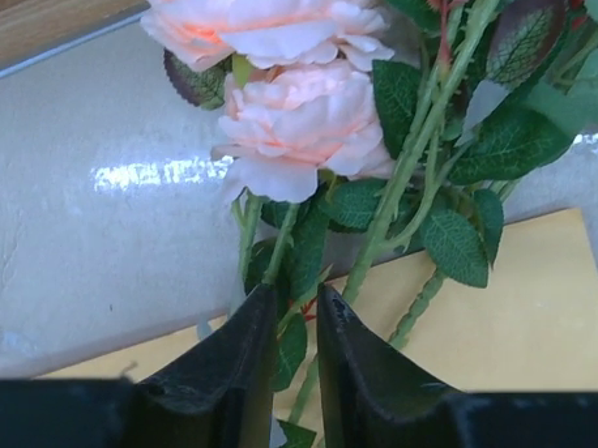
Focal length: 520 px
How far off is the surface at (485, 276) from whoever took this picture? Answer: I'd estimate 182 mm.
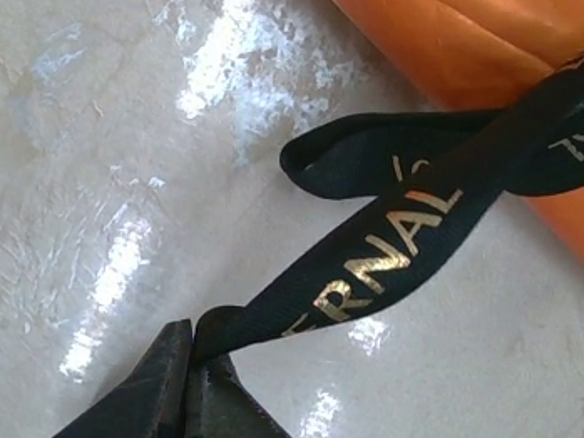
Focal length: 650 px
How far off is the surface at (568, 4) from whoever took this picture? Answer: I'd estimate 176 mm.
